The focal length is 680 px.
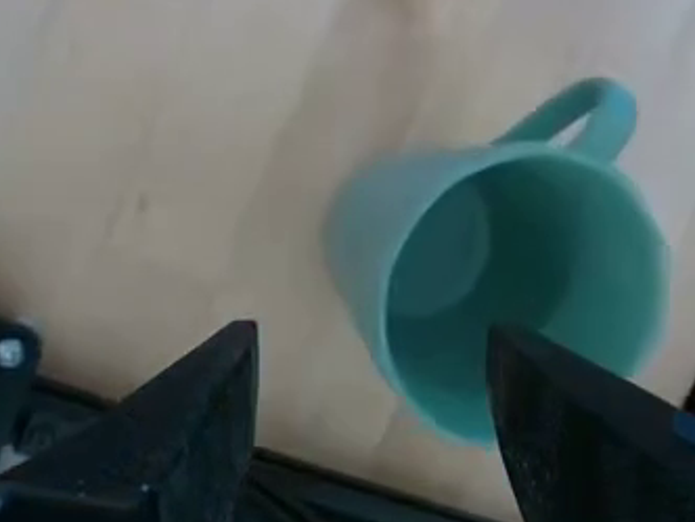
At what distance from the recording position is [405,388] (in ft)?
0.650

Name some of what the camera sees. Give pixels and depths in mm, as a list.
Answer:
- green mug (511, 281): 267 mm

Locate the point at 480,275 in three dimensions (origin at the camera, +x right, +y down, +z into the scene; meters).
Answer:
(0.055, 0.006, 0.286)

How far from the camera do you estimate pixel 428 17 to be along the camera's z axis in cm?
27.1

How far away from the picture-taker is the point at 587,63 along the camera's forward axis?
295 mm

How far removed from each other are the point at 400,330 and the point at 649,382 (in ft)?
0.485

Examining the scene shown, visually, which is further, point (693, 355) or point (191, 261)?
point (693, 355)

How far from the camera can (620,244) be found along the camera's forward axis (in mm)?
215

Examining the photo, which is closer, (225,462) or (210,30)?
(225,462)

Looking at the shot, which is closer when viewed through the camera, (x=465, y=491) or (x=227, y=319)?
(x=227, y=319)

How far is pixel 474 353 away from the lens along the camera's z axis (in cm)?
25.4

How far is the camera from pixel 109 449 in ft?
0.209

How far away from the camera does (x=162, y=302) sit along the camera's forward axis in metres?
0.269

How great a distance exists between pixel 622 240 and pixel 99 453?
0.187 m

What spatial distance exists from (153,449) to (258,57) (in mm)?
216

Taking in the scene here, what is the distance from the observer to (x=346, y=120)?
27.2 centimetres

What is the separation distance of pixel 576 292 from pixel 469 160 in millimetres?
73

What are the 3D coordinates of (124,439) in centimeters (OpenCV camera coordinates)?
(-2.2, 1.7, 6.6)
